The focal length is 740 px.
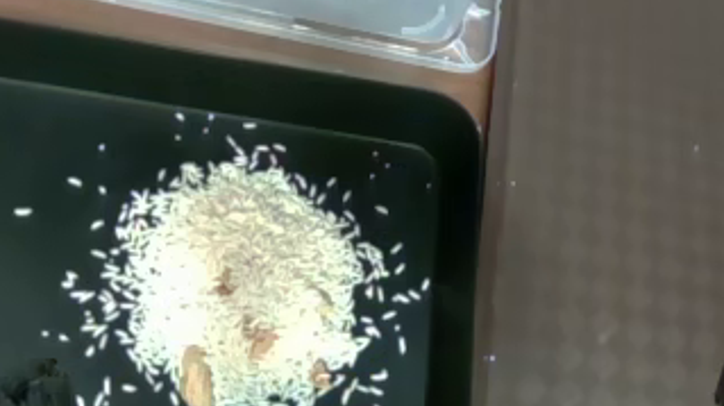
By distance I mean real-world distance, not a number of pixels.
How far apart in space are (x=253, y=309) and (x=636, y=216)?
20.2 centimetres

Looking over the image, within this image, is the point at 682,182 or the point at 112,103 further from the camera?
the point at 682,182

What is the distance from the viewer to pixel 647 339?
35.9 cm

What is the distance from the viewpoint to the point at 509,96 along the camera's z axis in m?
0.394

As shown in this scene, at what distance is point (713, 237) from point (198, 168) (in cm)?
26.7

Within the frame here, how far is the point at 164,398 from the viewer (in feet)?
1.041

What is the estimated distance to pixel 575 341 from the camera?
1.158 ft

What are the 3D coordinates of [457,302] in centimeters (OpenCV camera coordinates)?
(4.4, 4.5, 34.0)

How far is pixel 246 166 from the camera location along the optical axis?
35.9 cm

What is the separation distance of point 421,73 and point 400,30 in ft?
0.085

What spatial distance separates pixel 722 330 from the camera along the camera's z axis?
0.367m

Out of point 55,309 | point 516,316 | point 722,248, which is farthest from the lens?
point 722,248

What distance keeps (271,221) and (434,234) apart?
8.0 centimetres

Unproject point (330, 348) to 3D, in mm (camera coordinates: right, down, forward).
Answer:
(-13, 63, 333)

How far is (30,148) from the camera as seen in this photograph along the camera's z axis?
0.346 m

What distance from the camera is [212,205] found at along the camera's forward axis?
34.2 cm

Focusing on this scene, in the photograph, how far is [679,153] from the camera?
39.9cm

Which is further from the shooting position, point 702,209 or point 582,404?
point 702,209

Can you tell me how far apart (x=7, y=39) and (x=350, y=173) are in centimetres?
16.9

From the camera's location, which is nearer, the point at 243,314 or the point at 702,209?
the point at 243,314

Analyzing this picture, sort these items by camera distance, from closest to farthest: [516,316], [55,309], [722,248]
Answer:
[55,309] < [516,316] < [722,248]

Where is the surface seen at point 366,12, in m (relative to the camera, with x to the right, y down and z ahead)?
(0.003, -0.100, 0.377)

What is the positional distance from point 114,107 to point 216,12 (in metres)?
0.074
